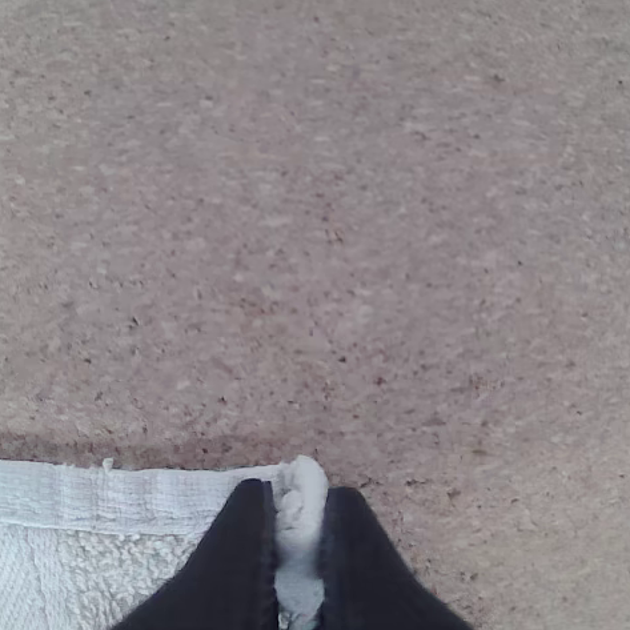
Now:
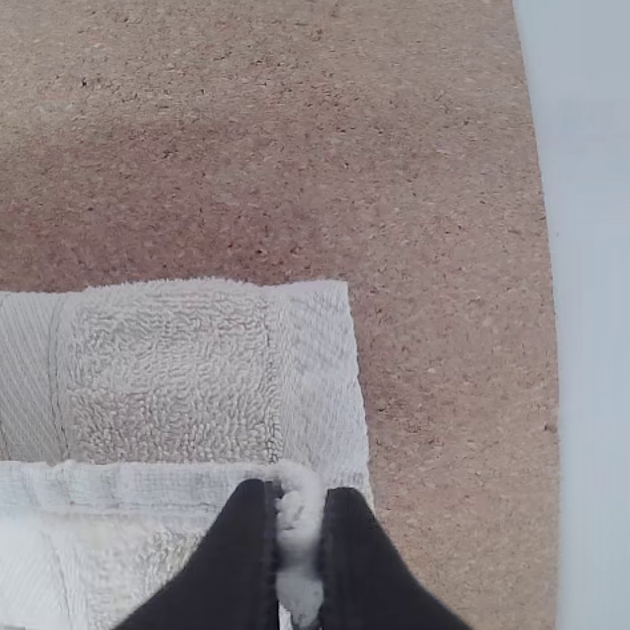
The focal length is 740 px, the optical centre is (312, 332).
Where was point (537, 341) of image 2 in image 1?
out of view
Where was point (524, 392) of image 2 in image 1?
out of view
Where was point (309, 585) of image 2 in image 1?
moved
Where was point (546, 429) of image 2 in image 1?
out of view
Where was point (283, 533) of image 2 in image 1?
moved
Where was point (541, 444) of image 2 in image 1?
out of view
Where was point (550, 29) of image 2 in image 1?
out of view
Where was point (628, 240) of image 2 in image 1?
out of view
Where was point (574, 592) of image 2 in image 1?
out of view
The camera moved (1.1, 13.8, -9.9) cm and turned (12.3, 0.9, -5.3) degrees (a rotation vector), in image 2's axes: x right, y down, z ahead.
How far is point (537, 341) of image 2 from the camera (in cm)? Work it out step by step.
Match in image 1: out of view, so can't triangulate
Estimated depth: about 18.6 cm
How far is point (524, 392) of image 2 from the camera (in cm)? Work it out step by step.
Match in image 1: out of view, so can't triangulate
Estimated depth: about 18.4 cm
